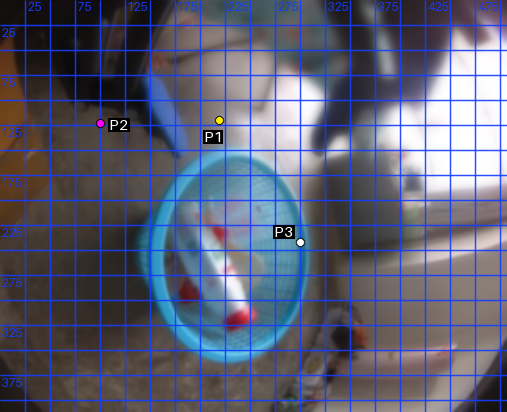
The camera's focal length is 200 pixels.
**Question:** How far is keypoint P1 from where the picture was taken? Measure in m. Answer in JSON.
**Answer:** {"estimate_m": 0.485}

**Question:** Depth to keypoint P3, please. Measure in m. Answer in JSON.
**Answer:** {"estimate_m": 0.291}

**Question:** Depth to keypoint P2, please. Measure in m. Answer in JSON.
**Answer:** {"estimate_m": 0.265}

